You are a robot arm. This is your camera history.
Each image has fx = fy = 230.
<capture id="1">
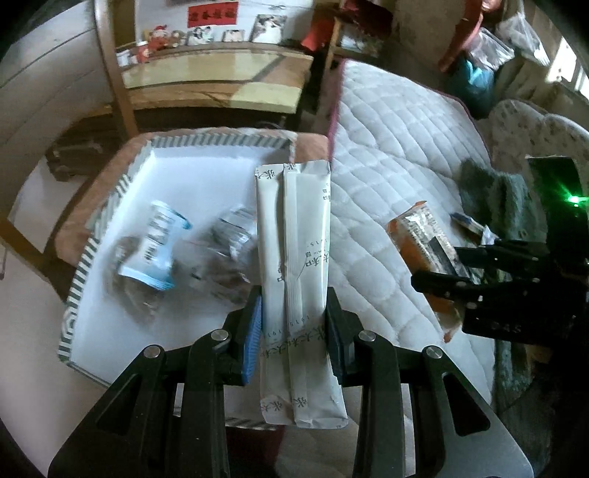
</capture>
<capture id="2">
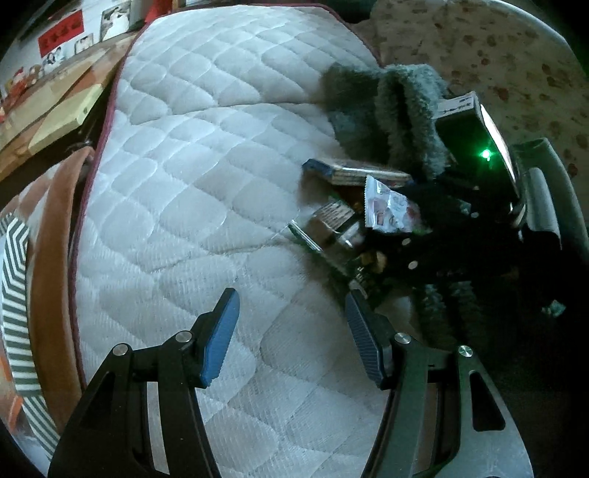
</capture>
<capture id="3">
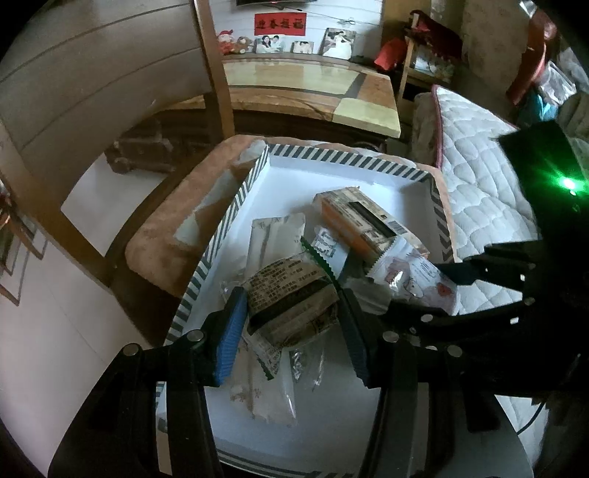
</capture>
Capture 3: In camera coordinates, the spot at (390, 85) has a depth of seven hundred fifty-nine millimetres.
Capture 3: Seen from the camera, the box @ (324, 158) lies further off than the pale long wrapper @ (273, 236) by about one hundred five millimetres.
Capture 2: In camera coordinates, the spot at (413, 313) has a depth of two hundred eight millimetres.
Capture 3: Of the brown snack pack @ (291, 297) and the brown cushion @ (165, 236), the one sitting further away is the brown cushion.
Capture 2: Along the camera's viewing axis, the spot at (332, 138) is three hundred nineteen millimetres out.
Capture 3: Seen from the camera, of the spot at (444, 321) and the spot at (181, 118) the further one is the spot at (181, 118).
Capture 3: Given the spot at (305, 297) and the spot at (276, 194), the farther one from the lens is the spot at (276, 194).
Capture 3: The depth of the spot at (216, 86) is two hundred ninety millimetres.
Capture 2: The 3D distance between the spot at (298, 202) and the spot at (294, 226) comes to thirty millimetres.
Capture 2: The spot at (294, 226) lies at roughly two hundred seventeen millimetres from the camera.
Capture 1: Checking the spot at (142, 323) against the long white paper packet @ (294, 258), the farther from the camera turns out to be the spot at (142, 323).
